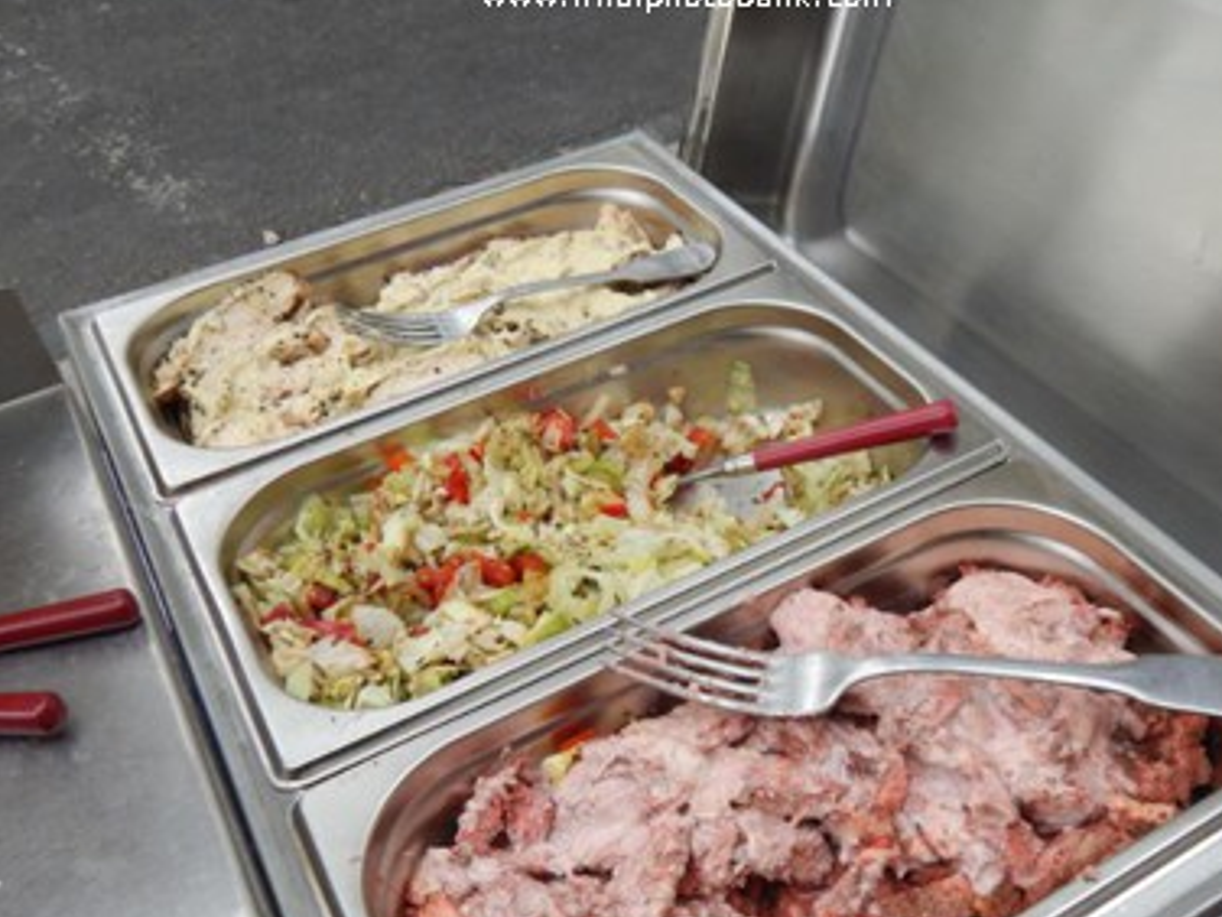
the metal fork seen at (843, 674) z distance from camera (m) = 0.396
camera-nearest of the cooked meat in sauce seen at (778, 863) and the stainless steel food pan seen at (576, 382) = cooked meat in sauce
